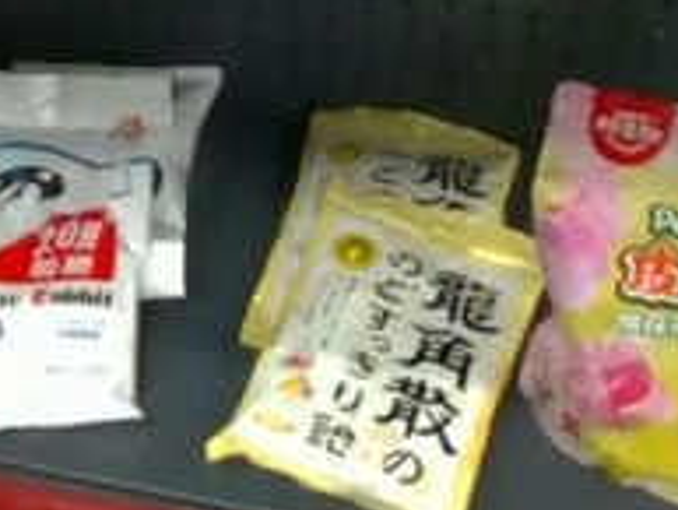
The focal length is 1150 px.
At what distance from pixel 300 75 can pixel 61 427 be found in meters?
0.28

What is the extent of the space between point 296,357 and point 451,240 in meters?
0.12

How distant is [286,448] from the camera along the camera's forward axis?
58.2 cm

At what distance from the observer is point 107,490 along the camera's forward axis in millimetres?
582

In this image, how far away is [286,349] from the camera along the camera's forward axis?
0.61 meters

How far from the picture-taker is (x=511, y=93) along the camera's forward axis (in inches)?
28.72

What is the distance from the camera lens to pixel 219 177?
0.72m

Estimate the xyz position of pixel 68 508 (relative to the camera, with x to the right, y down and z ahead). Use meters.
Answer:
(-0.135, 0.126, 0.587)

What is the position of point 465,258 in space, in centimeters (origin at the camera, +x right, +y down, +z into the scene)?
(7.2, 0.1, 66.3)

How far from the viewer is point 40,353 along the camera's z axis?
60.4cm

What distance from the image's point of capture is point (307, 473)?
57.8 cm

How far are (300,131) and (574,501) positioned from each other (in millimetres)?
294

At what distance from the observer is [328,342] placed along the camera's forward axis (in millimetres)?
614

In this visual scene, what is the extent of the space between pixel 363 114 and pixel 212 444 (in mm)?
255

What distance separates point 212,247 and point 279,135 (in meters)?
0.10

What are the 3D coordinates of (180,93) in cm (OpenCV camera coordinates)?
(-9.8, -10.1, 71.8)

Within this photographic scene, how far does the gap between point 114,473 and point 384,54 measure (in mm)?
306

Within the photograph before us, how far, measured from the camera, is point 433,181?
27.71 inches
